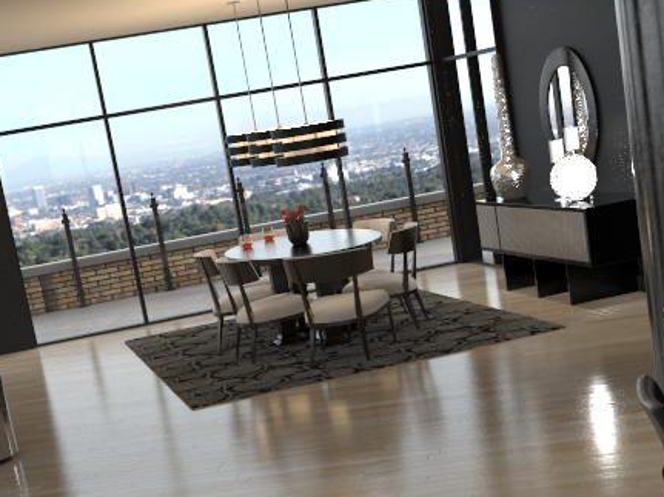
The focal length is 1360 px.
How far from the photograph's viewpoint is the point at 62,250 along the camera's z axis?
13310 mm

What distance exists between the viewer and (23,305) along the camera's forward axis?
13.1 metres

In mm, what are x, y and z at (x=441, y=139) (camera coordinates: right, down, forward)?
(1112, -1088, 14126)

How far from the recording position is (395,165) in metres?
14.1

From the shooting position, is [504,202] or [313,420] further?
[504,202]

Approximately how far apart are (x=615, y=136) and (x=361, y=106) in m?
3.78

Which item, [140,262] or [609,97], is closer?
[609,97]

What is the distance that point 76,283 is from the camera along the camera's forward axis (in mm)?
13360

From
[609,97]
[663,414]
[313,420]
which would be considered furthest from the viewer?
[609,97]

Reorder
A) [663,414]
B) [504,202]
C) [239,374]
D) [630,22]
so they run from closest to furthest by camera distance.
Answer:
[663,414], [630,22], [239,374], [504,202]

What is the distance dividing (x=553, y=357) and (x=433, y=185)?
5.65 meters

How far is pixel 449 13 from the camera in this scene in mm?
13699

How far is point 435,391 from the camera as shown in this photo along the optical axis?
8297 millimetres

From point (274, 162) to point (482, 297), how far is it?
7.42 ft

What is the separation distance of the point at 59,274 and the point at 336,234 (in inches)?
135

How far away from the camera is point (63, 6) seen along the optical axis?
981 cm

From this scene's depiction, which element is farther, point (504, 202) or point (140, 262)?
point (140, 262)

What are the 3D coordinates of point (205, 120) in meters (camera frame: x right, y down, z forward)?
(-1.23, -1.22, 13.59)

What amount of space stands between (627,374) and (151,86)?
6.92 meters

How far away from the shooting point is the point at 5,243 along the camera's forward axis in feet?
42.9

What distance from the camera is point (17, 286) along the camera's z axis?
516 inches

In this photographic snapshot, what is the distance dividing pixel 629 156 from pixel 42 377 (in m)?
5.06

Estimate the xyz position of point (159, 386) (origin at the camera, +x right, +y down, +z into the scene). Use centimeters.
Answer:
(-127, 102, 1001)
